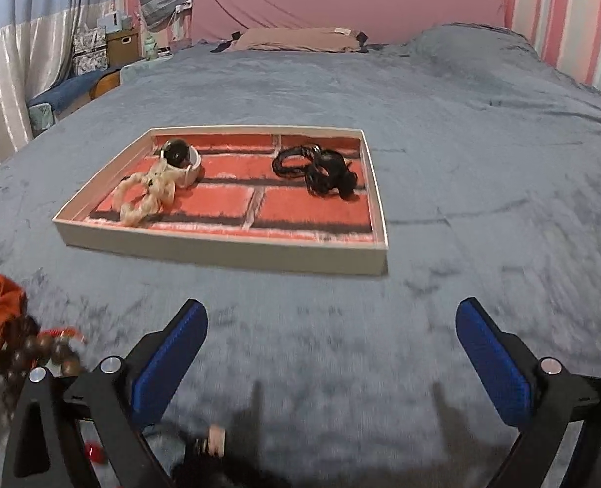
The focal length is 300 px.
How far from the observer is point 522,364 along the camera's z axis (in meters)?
0.06

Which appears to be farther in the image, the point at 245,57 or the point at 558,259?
the point at 245,57

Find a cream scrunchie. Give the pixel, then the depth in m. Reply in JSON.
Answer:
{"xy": [147, 196], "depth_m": 0.287}

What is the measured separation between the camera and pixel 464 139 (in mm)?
465

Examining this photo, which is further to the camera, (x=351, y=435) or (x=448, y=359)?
(x=448, y=359)

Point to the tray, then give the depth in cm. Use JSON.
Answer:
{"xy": [229, 250], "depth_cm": 23.3}

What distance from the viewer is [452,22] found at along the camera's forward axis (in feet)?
4.19

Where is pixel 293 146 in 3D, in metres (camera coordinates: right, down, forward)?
(-0.011, -0.139, 0.418)

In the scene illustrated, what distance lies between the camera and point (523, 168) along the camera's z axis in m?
0.37

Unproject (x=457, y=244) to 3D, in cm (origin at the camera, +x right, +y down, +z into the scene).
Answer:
(15.2, 0.2, 26.8)

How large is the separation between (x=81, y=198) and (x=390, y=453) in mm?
380

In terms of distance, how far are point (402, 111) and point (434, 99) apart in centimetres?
17.8

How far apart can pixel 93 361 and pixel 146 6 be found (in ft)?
7.56

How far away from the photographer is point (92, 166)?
1.310ft

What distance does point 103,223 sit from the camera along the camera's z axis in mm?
292

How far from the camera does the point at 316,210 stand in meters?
0.31

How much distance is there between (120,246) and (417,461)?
28.7 cm

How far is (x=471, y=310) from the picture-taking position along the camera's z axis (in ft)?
0.32
